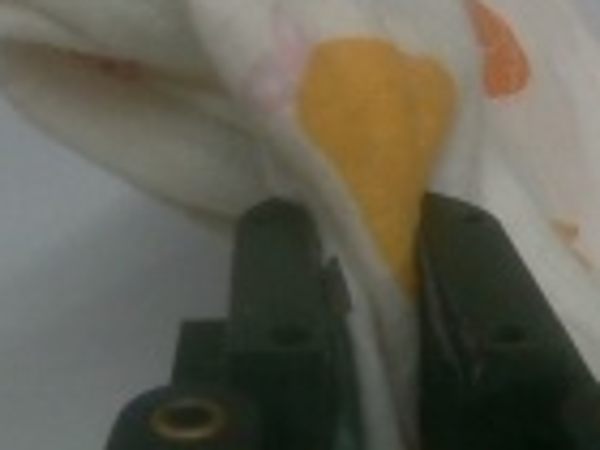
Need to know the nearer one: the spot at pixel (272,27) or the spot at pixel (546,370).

The spot at pixel (546,370) is closest.

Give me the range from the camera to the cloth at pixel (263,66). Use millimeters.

I'd estimate 96 millimetres.

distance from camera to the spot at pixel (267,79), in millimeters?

I'd say 96 millimetres.

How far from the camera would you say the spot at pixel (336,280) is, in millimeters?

Roughly 95 millimetres from the viewpoint.

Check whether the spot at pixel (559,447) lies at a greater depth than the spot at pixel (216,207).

No

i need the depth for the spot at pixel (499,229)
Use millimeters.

Looks like 96 millimetres.

